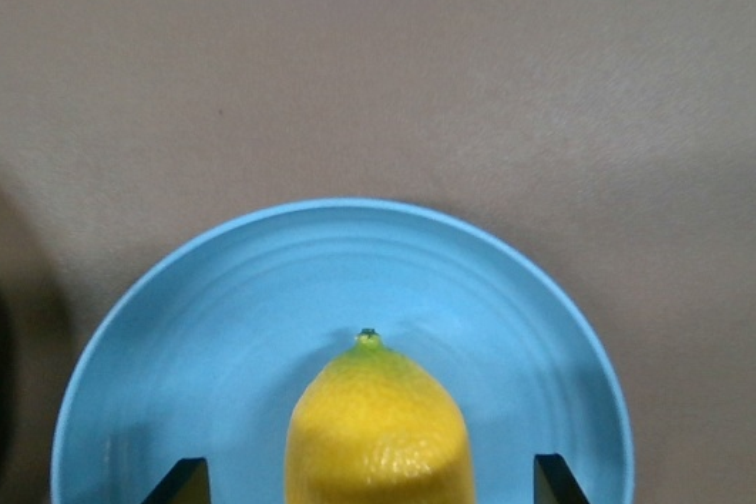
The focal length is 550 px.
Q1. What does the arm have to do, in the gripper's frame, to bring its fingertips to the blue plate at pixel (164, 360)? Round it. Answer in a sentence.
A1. From the current fingertip position, the blue plate is reached by moving 7 cm to the left, 2 cm up and 2 cm forward.

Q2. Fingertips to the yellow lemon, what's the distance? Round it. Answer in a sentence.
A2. The yellow lemon is located 2 cm from the end effector's fingertips.

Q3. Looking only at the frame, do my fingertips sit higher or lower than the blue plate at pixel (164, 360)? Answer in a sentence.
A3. The fingertips are lower in the frame.

